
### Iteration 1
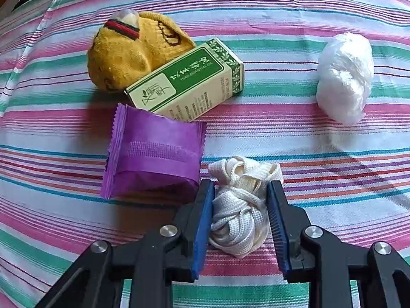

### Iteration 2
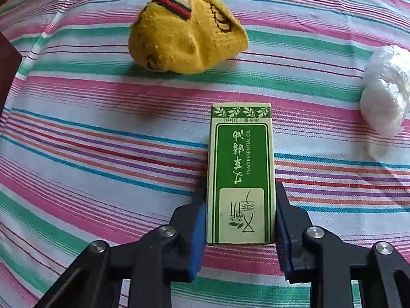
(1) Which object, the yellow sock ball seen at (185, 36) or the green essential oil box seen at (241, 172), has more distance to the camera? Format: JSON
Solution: {"answer": "yellow sock ball"}
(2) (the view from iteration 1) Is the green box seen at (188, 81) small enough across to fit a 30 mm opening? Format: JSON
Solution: {"answer": false}
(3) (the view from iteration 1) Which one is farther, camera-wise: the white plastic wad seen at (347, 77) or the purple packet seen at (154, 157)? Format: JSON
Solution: {"answer": "white plastic wad"}
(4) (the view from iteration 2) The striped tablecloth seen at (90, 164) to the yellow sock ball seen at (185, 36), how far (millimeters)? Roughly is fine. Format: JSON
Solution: {"answer_mm": 106}
